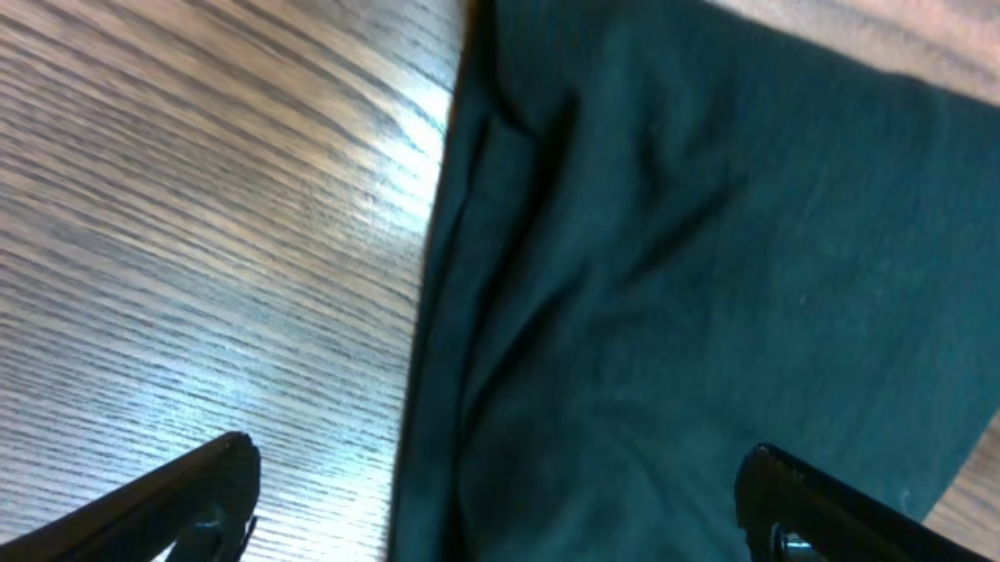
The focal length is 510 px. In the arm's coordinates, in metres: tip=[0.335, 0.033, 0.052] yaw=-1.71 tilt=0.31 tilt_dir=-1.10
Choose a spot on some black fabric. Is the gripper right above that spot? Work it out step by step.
Black fabric: at (713, 273)
Spot straight below the gripper: (445, 337)
Offset right in the image ≈ 0.092 m
Offset up in the image ≈ 0.015 m
Image right, in the arm's axes = (cos(yaw), sin(yaw)) = (cos(-1.71), sin(-1.71)) = (-0.139, -0.990)
Image up, in the arm's axes = (-sin(yaw), cos(yaw)) = (0.990, -0.139)
Move = offset right · image right + offset up · image up = 0.092 · (-0.139, -0.990) + 0.015 · (0.990, -0.139) = (0.002, -0.093) m
Target = tip + move = (0.335, 0.033) + (0.002, -0.093) = (0.337, -0.060) m
Length of the move = √(0.002² + (-0.093)²) = 0.093 m
Lined up (within 0.02 m)? 0.093 ≥ 0.02, so no
